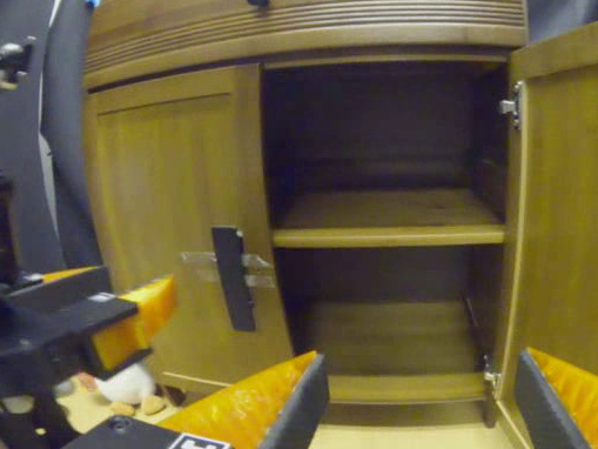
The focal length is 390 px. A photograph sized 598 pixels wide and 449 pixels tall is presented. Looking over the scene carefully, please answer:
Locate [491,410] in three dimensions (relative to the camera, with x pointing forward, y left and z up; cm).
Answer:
(45.0, -26.7, -33.2)

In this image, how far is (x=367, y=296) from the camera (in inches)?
31.22

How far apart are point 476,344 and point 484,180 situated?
0.327m

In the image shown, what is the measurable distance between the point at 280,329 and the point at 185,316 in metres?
0.141

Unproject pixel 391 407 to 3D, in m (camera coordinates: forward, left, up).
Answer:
(0.569, -0.137, -0.364)

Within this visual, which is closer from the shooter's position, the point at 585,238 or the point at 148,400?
the point at 585,238

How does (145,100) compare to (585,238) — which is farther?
(145,100)

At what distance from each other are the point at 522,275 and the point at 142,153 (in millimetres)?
470

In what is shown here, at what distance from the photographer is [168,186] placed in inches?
17.24

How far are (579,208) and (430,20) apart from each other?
254 millimetres

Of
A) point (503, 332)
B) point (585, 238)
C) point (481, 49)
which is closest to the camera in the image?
point (585, 238)

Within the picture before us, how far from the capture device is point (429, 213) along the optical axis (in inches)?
17.92

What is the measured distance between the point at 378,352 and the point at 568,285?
411mm

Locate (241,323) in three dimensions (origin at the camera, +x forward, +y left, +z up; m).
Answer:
(0.438, 0.075, -0.133)

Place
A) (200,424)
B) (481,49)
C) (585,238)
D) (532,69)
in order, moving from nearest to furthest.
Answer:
(200,424), (585,238), (532,69), (481,49)

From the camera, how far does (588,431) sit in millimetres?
65

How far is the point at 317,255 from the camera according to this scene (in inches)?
31.00

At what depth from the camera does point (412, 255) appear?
74.0 cm

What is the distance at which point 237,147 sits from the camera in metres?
0.402

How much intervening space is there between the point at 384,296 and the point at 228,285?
18.14 inches

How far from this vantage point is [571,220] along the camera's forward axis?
9.22 inches

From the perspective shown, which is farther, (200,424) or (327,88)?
(327,88)

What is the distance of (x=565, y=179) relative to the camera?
0.780ft
